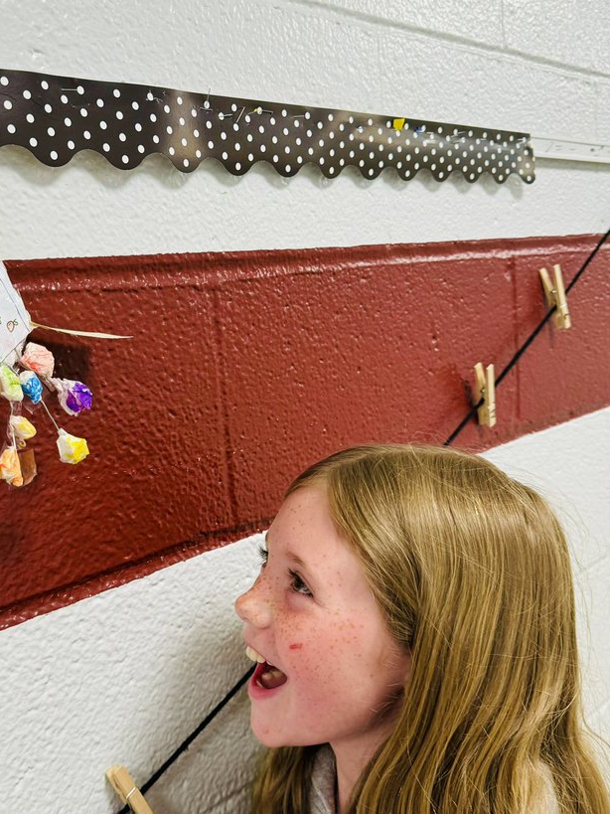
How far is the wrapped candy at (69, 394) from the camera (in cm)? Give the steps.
Endpoints: (54, 391), (91, 392)
Real size: about 3.1 cm
Size in pixels = sqrt((91 - 54)^2 + (392 - 391)^2) = 37 px
Focal length: about 780 px
Distance = focal length * real size / size in pixels = 780 * 3.1 / 37 = 65.4 cm
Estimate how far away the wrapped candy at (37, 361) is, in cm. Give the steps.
Endpoints: (22, 353), (53, 373)
Real size: about 3.0 cm
Size in pixels = sqrt((53 - 22)^2 + (373 - 353)^2) = 37 px
Distance = focal length * real size / size in pixels = 780 * 3.0 / 37 = 63.2 cm
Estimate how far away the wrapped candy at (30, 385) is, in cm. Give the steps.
Endpoints: (27, 369), (37, 404)
Real size: about 2.9 cm
Size in pixels = sqrt((37 - 27)^2 + (404 - 369)^2) = 36 px
Distance = focal length * real size / size in pixels = 780 * 2.9 / 36 = 62.8 cm
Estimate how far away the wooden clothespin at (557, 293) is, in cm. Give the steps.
Endpoints: (549, 268), (563, 330)
Real size: about 10.8 cm
Size in pixels = sqrt((563 - 549)^2 + (330 - 268)^2) = 64 px
Distance = focal length * real size / size in pixels = 780 * 10.8 / 64 = 131.6 cm
